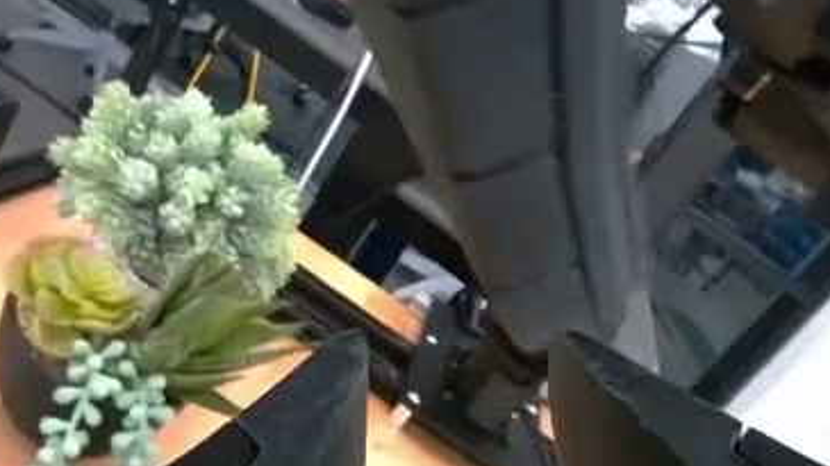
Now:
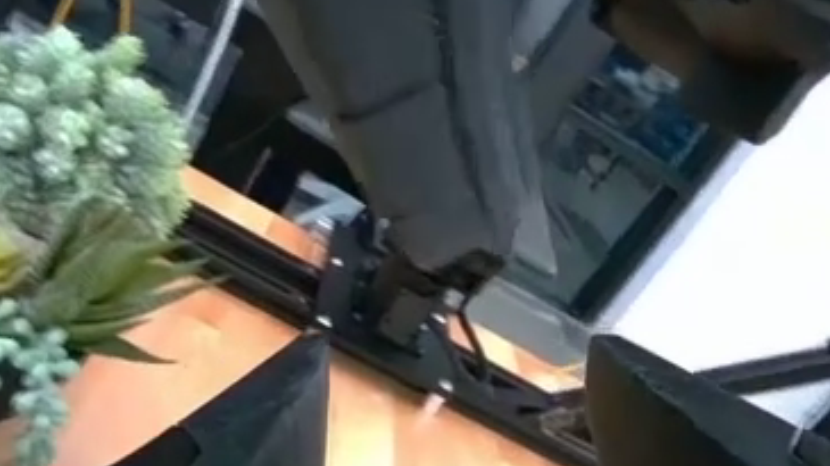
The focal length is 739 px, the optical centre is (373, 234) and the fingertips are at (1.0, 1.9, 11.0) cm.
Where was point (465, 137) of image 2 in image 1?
[574, 213]
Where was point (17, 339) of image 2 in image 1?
[121, 380]
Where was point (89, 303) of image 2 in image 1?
[191, 354]
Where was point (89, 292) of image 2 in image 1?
[193, 342]
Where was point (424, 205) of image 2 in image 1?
[526, 276]
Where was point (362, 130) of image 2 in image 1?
[473, 192]
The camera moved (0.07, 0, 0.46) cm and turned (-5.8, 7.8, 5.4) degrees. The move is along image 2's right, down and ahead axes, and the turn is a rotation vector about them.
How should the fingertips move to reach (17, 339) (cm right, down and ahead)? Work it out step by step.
In image 1: (121, 380)
Lens distortion: small
Without the rotation = (121, 380) rotated by (5.8, -7.8, -5.4) degrees = (20, 338)
Shift in x = 20 − 17 = 3 px, too small to triangulate
Depth by eye ≈ 31.4 cm
Right of the camera ≈ -15.3 cm
Down from the camera ≈ 4.5 cm
From the fingertips = (right, down, depth) − fingertips = (-15.3, 4.5, 31.4) − (1.0, 1.9, 11.0) = (-16.3, 2.6, 20.4) cm
If I closed now, would that point be between the fingertips? no
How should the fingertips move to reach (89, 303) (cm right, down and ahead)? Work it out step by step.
In image 1: (191, 354)
Lens distortion: small
Without the rotation = (191, 354) rotated by (5.8, -7.8, -5.4) degrees = (92, 304)
Shift in x = 92 − 89 = 3 px, too small to triangulate
Depth by eye ≈ 33.0 cm
Right of the camera = (x − centre x) × depth ÷ focal length = (89 − 373) × 33.0 ÷ 739 = -12.7 cm
Down from the camera = (y − centre y) × depth ÷ focal length = (303 − 234) × 33.0 ÷ 739 = 3.1 cm
From the fingertips = (right, down, depth) − fingertips = (-12.7, 3.1, 33.0) − (1.0, 1.9, 11.0) = (-13.7, 1.2, 22.0) cm
If I closed now, would that point be between the fingertips? no
